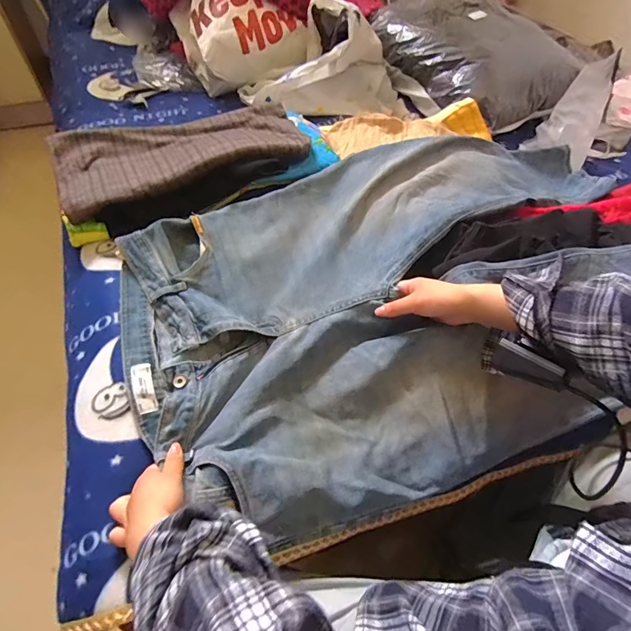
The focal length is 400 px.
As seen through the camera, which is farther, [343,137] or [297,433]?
[343,137]

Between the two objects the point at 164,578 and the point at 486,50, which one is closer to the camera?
the point at 164,578

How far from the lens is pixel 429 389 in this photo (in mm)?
517

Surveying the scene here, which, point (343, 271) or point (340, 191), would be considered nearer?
point (343, 271)

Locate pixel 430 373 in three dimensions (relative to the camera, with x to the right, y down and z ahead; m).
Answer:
(0.147, 0.074, 0.519)

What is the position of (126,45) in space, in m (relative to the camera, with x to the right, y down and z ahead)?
(-0.478, -0.680, 1.021)

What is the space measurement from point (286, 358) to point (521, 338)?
268 mm

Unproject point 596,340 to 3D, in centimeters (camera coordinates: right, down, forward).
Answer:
(24.2, 2.1, 34.8)

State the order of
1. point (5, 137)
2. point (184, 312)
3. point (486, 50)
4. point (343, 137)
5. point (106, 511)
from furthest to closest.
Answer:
point (5, 137), point (486, 50), point (343, 137), point (184, 312), point (106, 511)

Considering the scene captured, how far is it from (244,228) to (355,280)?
202 mm

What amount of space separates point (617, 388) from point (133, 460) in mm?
494

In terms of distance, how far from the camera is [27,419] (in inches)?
47.10

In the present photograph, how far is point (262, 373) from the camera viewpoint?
500 mm

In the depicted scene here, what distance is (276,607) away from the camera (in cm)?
24.1

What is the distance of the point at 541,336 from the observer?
1.266 feet

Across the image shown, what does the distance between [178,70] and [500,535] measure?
121.4cm

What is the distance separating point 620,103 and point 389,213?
0.831m

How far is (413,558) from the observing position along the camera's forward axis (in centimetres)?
100.4

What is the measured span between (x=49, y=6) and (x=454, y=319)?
1.528m

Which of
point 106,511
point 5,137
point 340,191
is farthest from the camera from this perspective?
point 5,137

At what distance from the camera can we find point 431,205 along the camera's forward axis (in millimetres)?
632

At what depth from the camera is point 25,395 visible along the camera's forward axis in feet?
4.028

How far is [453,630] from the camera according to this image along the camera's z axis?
1.124 ft
